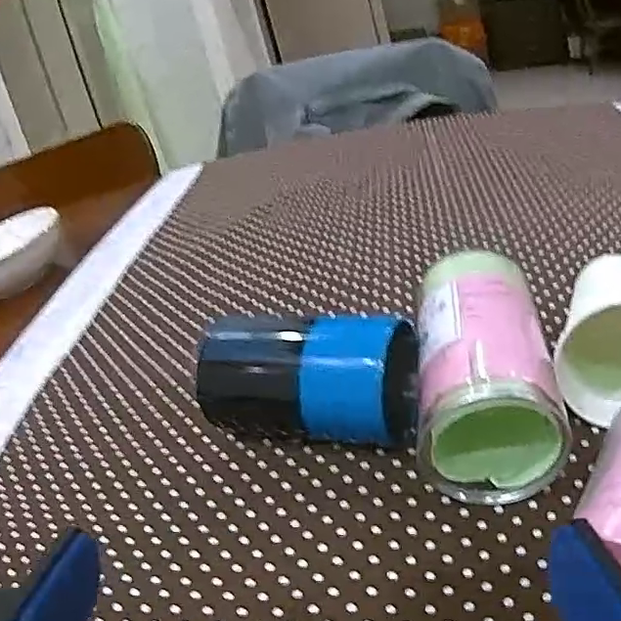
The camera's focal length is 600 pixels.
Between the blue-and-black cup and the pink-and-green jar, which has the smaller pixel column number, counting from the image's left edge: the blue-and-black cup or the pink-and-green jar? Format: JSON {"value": "the blue-and-black cup"}
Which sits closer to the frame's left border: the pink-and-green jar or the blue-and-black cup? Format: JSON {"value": "the blue-and-black cup"}
